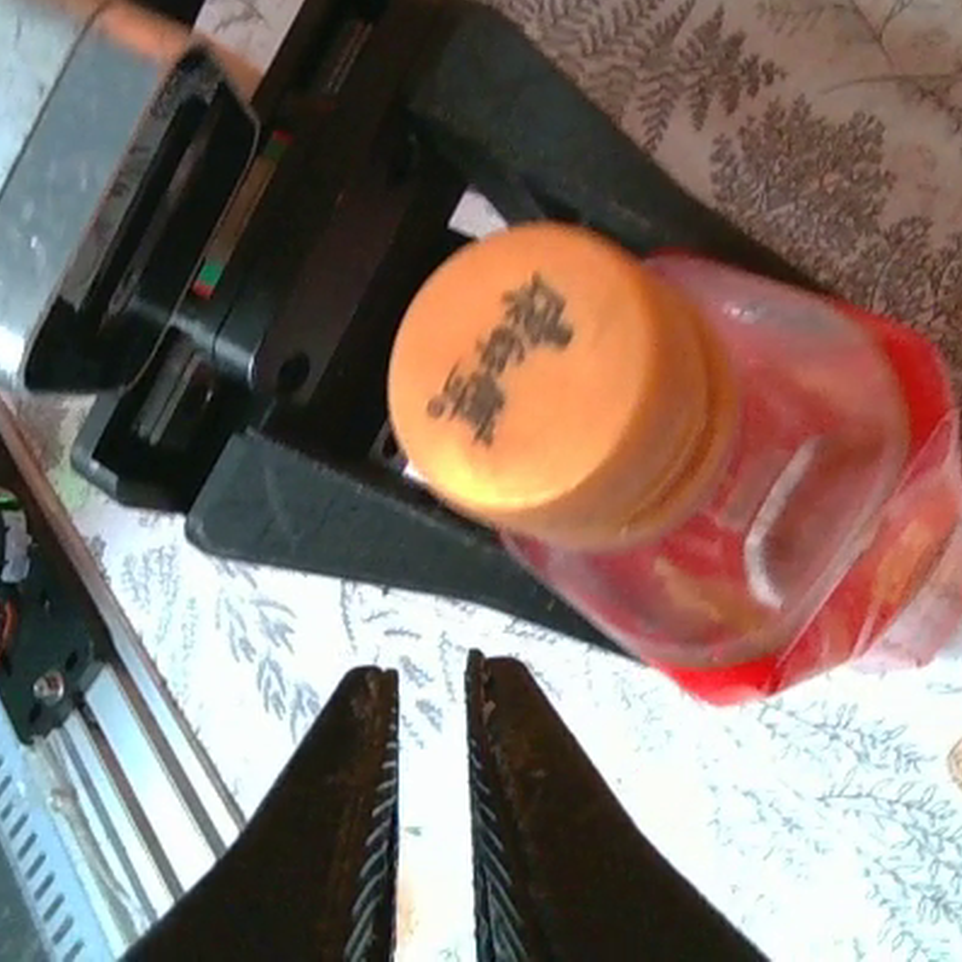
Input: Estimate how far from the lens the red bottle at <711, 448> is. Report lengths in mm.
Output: 94mm
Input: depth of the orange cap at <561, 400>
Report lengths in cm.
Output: 8.4cm
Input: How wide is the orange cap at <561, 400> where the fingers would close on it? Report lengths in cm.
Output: 3.5cm
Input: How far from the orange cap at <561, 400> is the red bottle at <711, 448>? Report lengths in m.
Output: 0.020m
